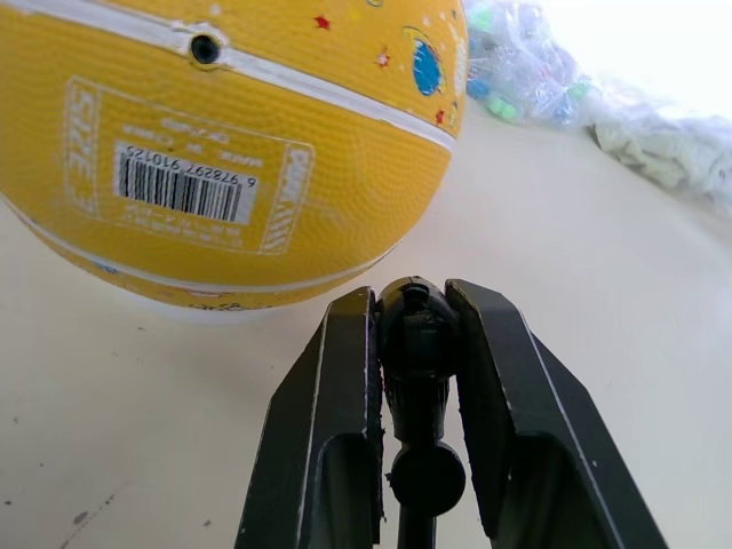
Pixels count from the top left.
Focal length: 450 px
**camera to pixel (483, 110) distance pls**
From where the picture was taken, pixel (483, 110) is about 41.6 centimeters away.

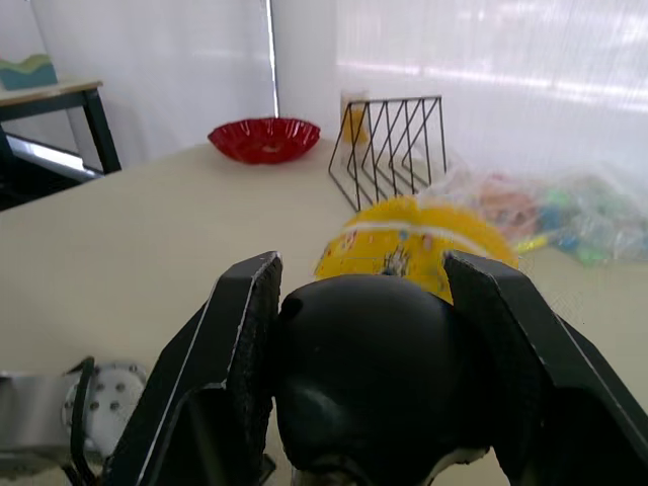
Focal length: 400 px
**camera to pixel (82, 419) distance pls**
From where the picture was taken, pixel (82, 419) is about 24.7 centimeters away.

